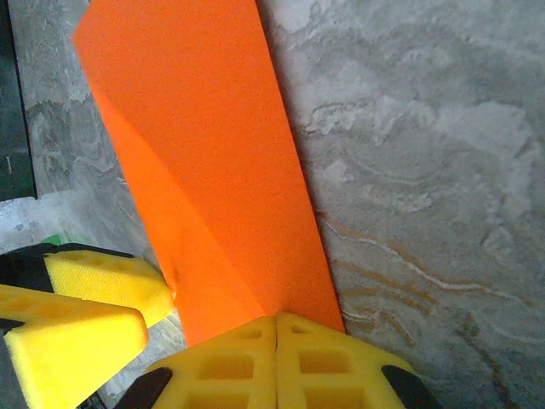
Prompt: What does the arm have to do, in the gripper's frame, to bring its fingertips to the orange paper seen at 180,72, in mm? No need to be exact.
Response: Left 29 mm / up 65 mm / forward 40 mm

